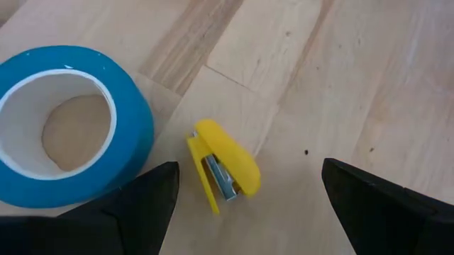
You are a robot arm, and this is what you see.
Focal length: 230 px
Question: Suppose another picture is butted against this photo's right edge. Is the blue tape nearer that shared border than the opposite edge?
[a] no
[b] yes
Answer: a

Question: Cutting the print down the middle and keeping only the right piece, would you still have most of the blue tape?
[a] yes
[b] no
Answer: b

